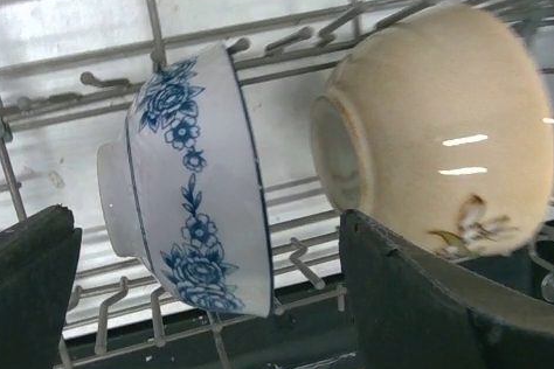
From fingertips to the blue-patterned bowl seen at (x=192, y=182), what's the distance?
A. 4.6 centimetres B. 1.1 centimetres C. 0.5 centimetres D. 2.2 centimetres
D
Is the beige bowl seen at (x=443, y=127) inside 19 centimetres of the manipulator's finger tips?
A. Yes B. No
A
